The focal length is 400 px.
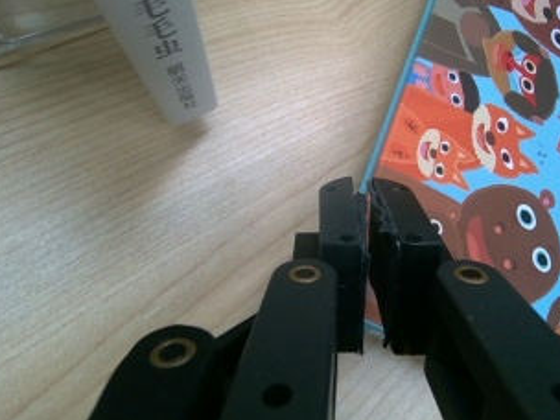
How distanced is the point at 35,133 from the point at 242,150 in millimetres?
57

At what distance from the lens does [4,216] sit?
0.110 metres

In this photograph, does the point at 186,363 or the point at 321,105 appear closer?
the point at 186,363

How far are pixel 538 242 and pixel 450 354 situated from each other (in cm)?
8.7

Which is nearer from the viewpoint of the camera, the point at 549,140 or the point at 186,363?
the point at 186,363

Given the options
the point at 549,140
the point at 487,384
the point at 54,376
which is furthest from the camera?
the point at 549,140

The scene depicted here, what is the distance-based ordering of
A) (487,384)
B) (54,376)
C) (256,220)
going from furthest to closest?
(256,220)
(54,376)
(487,384)

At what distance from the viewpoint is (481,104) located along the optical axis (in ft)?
0.498

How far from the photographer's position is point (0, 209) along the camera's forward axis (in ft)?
0.363

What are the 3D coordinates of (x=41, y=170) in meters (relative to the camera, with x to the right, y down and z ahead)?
(-0.064, -0.011, 0.116)

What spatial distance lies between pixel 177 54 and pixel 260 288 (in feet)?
0.227

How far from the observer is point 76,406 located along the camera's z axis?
10.4cm

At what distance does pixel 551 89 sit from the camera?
0.537 feet

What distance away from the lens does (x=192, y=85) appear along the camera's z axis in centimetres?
10.5

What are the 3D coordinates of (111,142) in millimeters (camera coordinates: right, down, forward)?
(-49, -20, 123)

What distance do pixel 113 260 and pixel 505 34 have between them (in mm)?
179

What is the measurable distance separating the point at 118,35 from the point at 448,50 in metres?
0.129

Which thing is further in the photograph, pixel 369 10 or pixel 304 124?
pixel 369 10

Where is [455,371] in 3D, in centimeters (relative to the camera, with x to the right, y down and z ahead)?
(3.1, 2.9, 6.8)

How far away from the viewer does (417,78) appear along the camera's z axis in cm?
14.6

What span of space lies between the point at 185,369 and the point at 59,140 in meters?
0.089

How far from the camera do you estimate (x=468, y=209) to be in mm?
127

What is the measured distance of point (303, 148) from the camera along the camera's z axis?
14.1 cm
